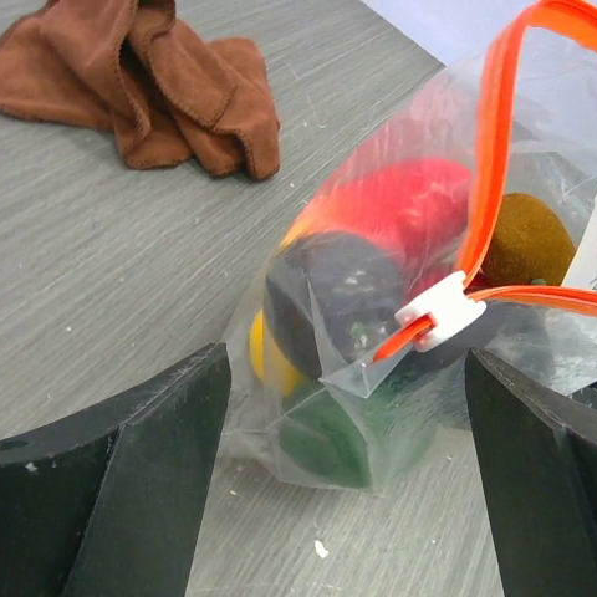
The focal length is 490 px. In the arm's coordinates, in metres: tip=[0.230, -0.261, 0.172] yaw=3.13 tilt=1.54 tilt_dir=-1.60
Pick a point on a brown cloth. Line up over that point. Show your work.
Brown cloth: at (120, 67)
Where the gripper would land: (242, 493)
Gap right in the picture ≈ -0.133 m
Gap up in the picture ≈ 0.248 m
Picture right, in the arm's axes = (cos(yaw), sin(yaw)) = (cos(3.13), sin(3.13)) = (-1.000, 0.012)
Picture up, in the arm's axes = (-sin(yaw), cos(yaw)) = (-0.012, -1.000)
Move = gap right × picture right + gap up × picture up = -0.133 × (-1.000, 0.012) + 0.248 × (-0.012, -1.000) = (0.130, -0.250) m
Goal = tip + move = (0.230, -0.261) + (0.130, -0.250) = (0.360, -0.511) m
Distance to move = √(0.130² + (-0.250)²) = 0.282 m
Lined up to begin with (within 0.02 m)? 0.282 ≥ 0.02, so no
